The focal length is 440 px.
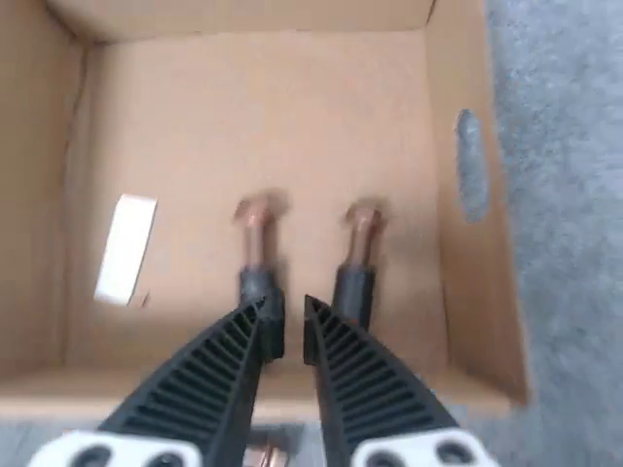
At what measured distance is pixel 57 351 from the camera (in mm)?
201

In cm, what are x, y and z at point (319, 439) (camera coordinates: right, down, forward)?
(-0.1, 9.3, 19.9)

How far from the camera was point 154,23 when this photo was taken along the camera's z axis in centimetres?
22.2

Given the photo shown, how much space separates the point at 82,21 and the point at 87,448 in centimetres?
21.2

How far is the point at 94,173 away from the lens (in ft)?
0.715

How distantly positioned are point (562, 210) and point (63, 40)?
0.835ft

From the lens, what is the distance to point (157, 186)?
0.217 m

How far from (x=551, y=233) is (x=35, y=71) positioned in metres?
0.248

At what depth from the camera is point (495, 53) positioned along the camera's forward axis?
0.228m

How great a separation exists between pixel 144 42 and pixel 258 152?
8.6cm

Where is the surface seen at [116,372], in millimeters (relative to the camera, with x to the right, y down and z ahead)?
(-90, 61, 194)

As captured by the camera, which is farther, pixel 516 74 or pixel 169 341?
pixel 516 74

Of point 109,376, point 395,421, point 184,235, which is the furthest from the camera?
point 184,235

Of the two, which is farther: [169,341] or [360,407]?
[169,341]

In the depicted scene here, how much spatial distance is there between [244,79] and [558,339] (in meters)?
0.197

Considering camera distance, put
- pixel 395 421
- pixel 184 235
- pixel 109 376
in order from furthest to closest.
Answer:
pixel 184 235, pixel 109 376, pixel 395 421

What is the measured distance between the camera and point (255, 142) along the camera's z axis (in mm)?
221

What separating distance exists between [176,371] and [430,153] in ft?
0.543

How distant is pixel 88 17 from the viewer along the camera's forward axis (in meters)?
0.209

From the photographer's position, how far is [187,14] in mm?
217

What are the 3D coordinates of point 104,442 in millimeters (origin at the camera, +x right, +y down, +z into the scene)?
(-35, 34, 72)

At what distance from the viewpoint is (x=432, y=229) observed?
0.694 ft

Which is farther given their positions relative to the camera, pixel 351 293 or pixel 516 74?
pixel 516 74
